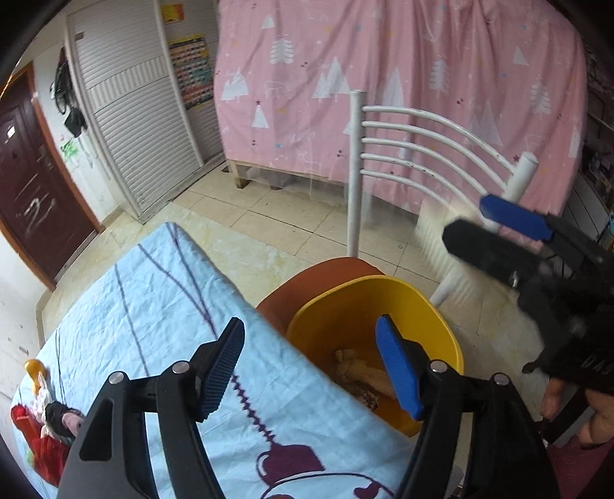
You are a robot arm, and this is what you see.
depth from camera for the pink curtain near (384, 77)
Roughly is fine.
742 mm

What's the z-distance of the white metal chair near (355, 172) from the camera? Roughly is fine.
474 mm

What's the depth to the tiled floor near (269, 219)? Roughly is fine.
1398 mm

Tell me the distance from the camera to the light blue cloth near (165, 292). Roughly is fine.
210 mm

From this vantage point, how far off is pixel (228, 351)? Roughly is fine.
92 mm

